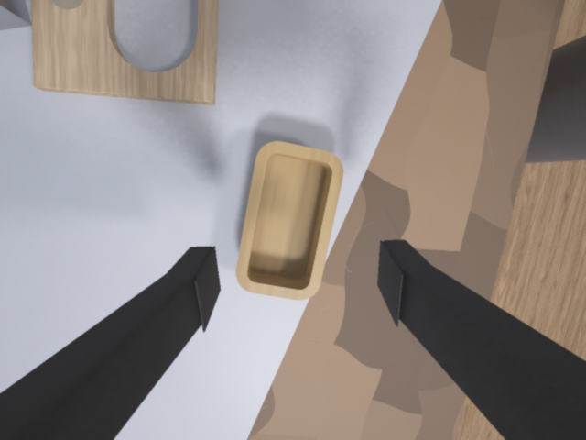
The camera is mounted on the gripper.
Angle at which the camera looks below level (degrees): 81°
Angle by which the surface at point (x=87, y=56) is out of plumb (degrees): 90°
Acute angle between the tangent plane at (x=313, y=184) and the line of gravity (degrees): 90°
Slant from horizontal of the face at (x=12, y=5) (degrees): 90°
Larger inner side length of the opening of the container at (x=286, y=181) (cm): 7 cm
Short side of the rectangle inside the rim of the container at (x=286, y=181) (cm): 3 cm
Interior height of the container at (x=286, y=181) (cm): 2 cm
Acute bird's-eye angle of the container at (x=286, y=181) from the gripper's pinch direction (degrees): 77°
